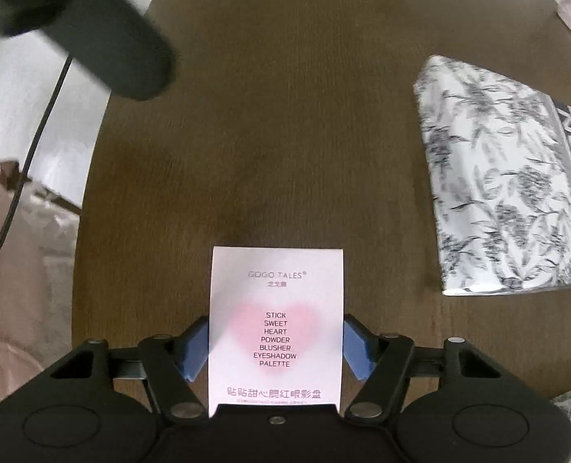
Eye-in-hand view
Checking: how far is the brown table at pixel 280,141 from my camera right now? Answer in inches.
7.8
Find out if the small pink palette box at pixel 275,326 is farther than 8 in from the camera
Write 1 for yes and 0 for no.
0
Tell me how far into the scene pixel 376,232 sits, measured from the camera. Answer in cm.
18.3
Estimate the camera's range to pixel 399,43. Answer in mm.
227
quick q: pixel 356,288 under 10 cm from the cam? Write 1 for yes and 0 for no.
0
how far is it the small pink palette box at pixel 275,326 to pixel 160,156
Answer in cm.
14.3
